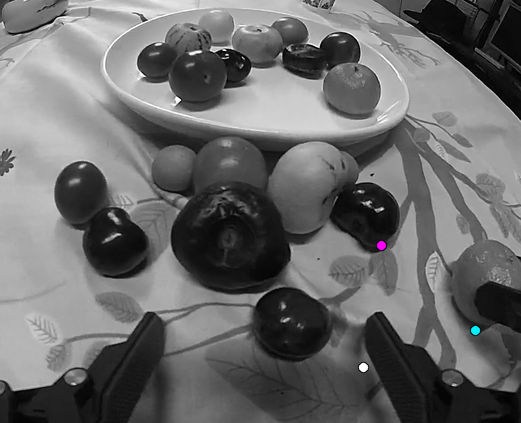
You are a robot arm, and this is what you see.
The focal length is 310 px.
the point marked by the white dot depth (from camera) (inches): 5
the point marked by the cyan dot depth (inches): 5
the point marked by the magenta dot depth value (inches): 6
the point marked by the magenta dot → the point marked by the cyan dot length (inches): 3
